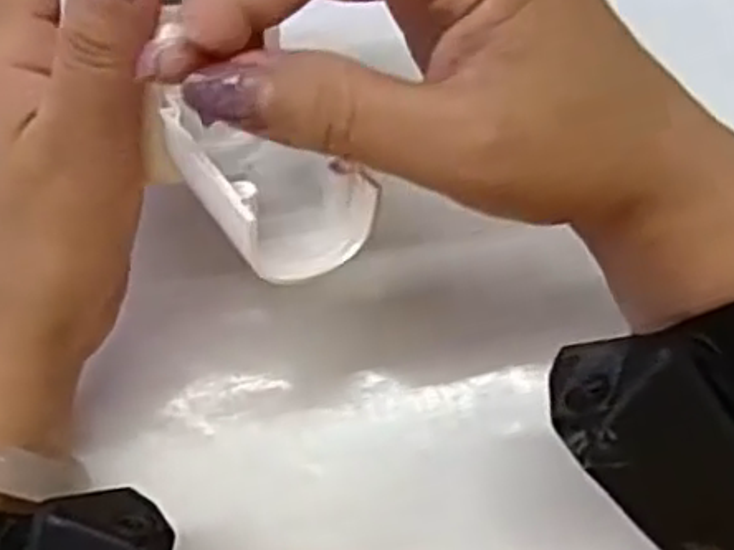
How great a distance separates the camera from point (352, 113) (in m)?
0.204

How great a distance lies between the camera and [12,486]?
262mm

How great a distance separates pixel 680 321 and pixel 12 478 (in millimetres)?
171

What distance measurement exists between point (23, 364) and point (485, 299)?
18.9cm

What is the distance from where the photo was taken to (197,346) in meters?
0.389

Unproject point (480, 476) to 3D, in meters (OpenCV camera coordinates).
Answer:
(0.034, 0.060, 0.317)

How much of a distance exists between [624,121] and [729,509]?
0.102 meters

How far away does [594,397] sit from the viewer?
0.783 ft

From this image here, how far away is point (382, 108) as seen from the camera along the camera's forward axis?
0.668 ft

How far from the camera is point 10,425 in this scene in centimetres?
26.1

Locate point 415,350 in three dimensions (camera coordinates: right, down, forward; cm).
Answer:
(1.9, 2.9, 39.9)

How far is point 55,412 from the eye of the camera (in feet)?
0.905

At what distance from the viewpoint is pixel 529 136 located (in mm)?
210

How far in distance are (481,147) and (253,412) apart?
151mm

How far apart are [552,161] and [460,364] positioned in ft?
0.637

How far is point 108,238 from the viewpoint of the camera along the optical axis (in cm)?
25.5

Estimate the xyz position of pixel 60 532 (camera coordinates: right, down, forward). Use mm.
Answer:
(-74, 61, 251)
